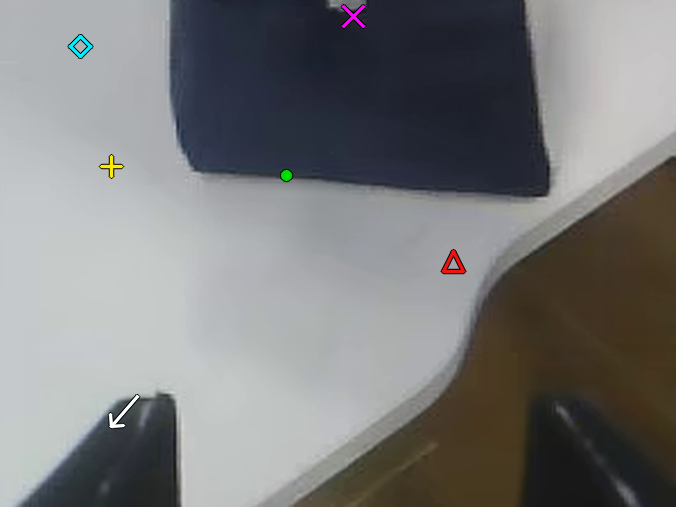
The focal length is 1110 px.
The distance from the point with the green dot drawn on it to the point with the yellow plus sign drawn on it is sixty-six millimetres.
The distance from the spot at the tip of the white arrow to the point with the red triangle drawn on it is two hundred eighty-two millimetres.
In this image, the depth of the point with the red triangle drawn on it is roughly three hundred eighty-five millimetres.
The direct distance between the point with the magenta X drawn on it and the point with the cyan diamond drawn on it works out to one hundred forty-nine millimetres.
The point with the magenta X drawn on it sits three hundred forty-five millimetres from the camera.
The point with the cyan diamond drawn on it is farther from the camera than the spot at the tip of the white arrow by three hundred thirty-six millimetres.
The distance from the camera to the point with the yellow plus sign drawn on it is four hundred ten millimetres.
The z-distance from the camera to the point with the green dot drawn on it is four hundred millimetres.
